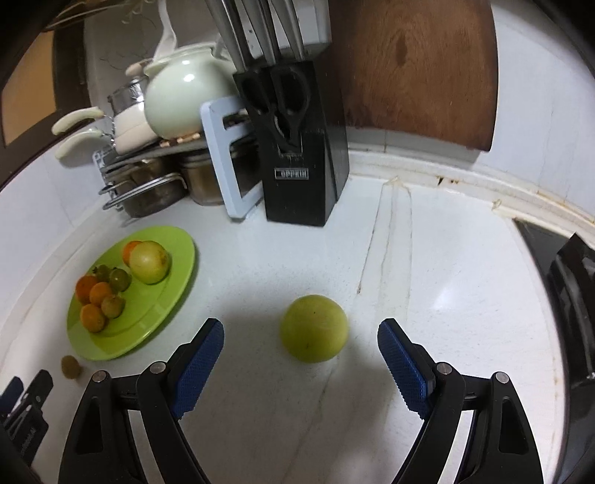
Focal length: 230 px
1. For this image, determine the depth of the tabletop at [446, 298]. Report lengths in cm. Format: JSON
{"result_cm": 18.7}
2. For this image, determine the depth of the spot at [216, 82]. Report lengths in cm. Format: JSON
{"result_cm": 21.0}
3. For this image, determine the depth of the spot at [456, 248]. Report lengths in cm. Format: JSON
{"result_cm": 23.4}
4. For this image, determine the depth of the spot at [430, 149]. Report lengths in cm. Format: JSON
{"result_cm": 32.4}
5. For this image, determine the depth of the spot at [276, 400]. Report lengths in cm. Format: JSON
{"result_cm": 14.0}
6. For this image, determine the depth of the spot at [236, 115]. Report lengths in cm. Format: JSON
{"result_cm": 25.6}
